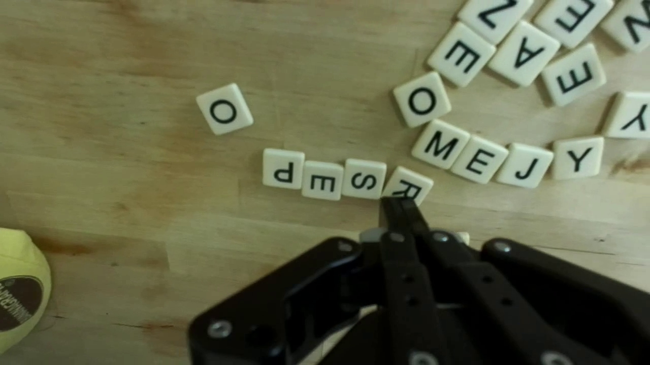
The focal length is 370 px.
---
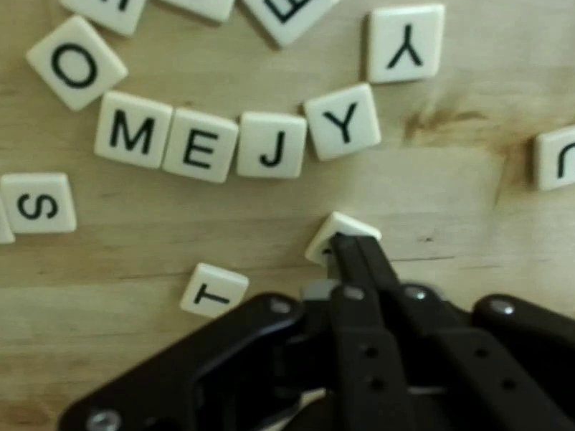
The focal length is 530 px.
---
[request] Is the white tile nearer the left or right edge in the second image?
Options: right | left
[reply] left
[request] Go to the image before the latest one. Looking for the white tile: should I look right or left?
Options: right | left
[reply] right
